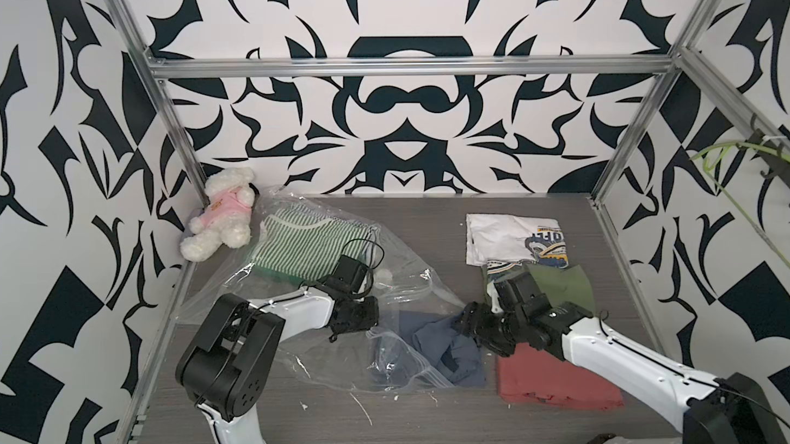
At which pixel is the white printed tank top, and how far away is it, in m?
(489, 237), 1.110 m
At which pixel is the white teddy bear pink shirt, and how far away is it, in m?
(226, 219), 1.044 m
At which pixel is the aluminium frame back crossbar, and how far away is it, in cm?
(409, 66), 97.6 cm
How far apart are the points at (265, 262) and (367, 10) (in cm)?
62.2
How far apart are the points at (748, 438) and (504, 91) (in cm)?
81.9
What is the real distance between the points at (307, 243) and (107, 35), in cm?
60.7
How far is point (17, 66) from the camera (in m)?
0.624
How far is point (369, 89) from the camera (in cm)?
101.6
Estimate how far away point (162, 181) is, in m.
1.036
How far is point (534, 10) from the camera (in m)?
0.870
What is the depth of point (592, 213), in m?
1.217
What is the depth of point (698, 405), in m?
0.436
